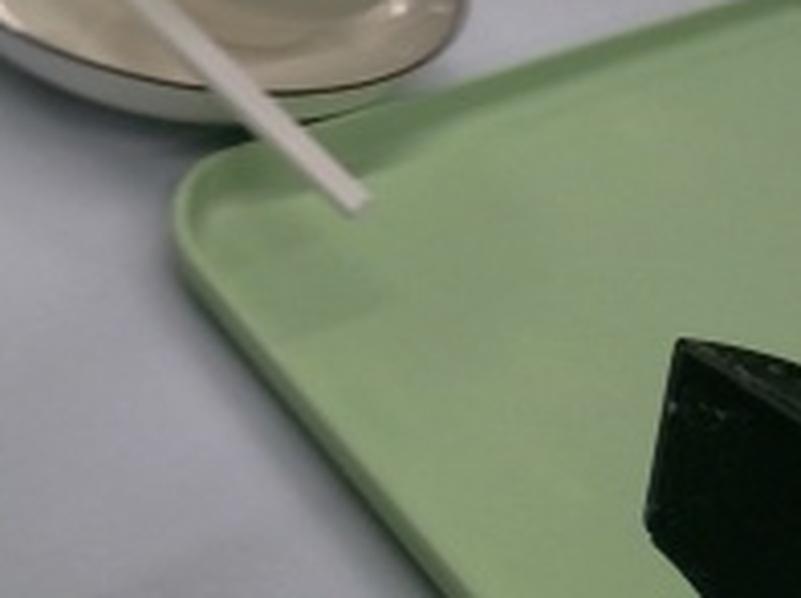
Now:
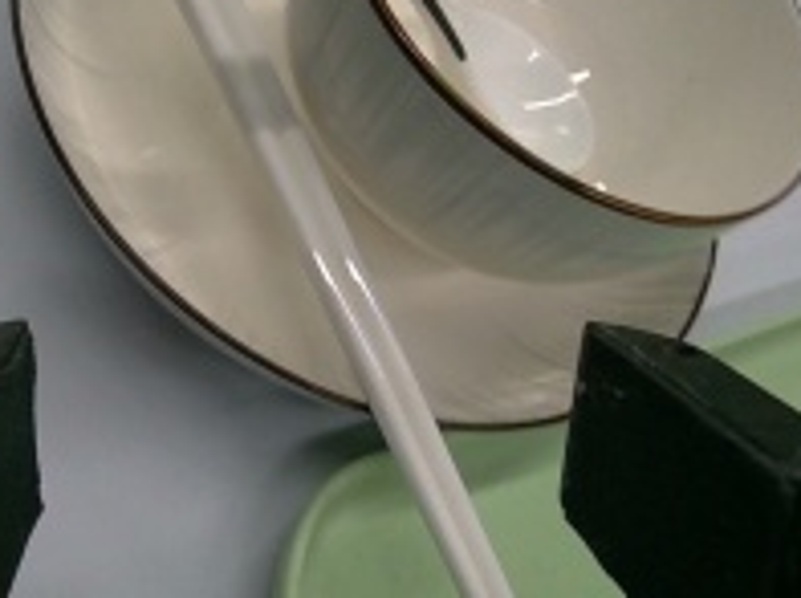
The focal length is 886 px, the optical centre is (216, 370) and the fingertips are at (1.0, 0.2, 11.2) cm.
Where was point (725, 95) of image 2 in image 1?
out of view
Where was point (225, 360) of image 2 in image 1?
[109, 137]
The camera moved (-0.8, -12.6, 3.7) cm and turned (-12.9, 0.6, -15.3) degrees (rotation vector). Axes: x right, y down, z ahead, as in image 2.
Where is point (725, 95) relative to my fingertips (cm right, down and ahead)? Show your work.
In image 1: out of view, so can't triangulate
Estimated depth: about 20.1 cm
Right of the camera: about 11.7 cm
Down from the camera: about -6.3 cm
Offset = (right, down, depth) - fingertips = (11.7, -6.3, 20.1) - (1.0, 0.2, 11.2) = (10.7, -6.5, 8.9) cm
Between the fingers? no
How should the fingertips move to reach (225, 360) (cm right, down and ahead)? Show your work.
In image 1: (109, 137)
Lens distortion: small
Without the rotation = (109, 137) rotated by (12.9, -0.6, 15.3) degrees = (189, -116)
Parallax in y = -116 - 360 = -476 px
Pixels from centre = -116 - 370 = -486 px
Depth = (focal length * move down - pixels from centre * move ahead) / parallax = (886 * (-12.6) - (-486) * 3.7) / (-476) = (-11163.6 - (-1798.2)) / (-476) = -9365.4 / (-476) = 19.7 cm
Right of the camera = (x - centre x) * depth / focal length = (225 - 216) * 19.7 / 886 = 0.2 cm
Down from the camera = (y - centre y) * depth / focal length = (360 - 370) * 19.7 / 886 = -0.2 cm
Offset = (right, down, depth) - fingertips = (0.2, -0.2, 19.7) - (1.0, 0.2, 11.2) = (-0.8, -0.4, 8.5) cm
Between the fingers? no
